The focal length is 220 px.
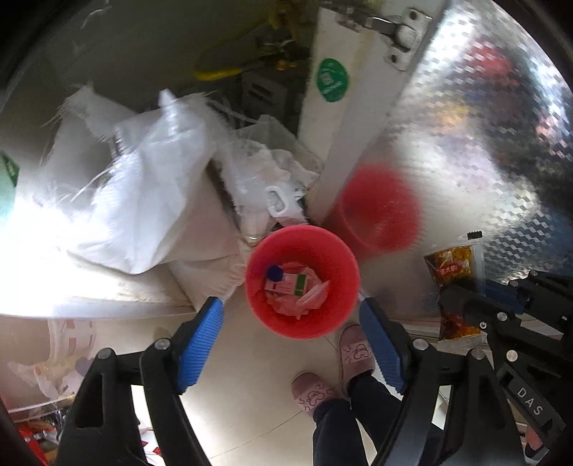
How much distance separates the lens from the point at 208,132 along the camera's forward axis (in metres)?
0.15

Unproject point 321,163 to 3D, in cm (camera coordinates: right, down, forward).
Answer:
(5.0, -11.9, 32.7)

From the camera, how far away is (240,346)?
572 mm

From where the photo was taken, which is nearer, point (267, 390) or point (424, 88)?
point (424, 88)

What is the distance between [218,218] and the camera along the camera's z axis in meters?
0.39

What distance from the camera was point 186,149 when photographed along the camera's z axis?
0.14m

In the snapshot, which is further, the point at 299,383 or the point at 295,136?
the point at 299,383

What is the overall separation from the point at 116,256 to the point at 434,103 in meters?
0.33

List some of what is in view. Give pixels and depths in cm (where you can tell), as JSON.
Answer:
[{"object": "red trash bin", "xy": [333, 251], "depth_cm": 45.8}, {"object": "packet", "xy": [453, 269]}, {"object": "shiny cabinet door", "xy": [466, 125]}]

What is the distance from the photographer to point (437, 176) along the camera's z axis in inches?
6.91

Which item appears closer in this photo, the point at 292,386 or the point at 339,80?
the point at 339,80

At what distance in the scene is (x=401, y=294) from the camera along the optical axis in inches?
15.31

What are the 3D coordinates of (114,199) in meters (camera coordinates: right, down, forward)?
(-0.138, -0.032, 0.131)

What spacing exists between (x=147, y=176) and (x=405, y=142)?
0.24 m

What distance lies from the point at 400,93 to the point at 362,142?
8.2 cm

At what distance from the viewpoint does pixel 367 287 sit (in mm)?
514

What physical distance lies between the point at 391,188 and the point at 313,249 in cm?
28.3

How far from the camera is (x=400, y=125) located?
6.74 inches
